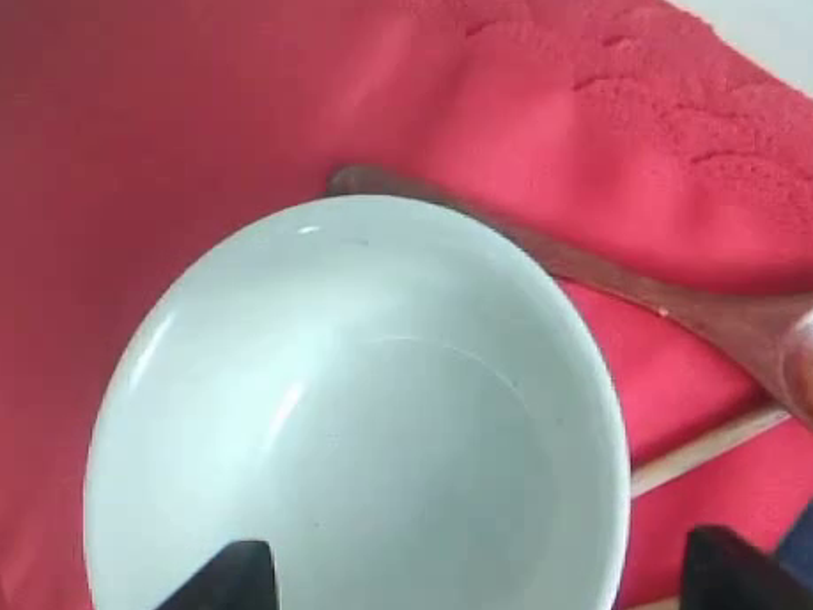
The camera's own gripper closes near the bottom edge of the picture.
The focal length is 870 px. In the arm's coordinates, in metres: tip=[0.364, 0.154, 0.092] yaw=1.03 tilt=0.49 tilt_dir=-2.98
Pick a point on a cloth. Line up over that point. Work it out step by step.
Cloth: pixel (103, 119)
Where the gripper would land: (567, 521)
Gap right in the picture ≈ -0.158 m
Gap up in the picture ≈ 0.106 m
Picture right, in the arm's axes = (cos(yaw), sin(yaw)) = (cos(1.03), sin(1.03)) = (0.515, 0.857)
Picture up, in the arm's axes = (-sin(yaw), cos(yaw)) = (-0.857, 0.515)
Move = gap right × picture right + gap up × picture up = -0.158 × (0.515, 0.857) + 0.106 × (-0.857, 0.515) = (-0.172, -0.081) m
New position = tip + move = (0.364, 0.154) + (-0.172, -0.081) = (0.192, 0.073) m
Distance to move = √((-0.172)² + (-0.081)²) = 0.190 m
Already lined up (within 0.02 m)? 0.190 ≥ 0.02, so no
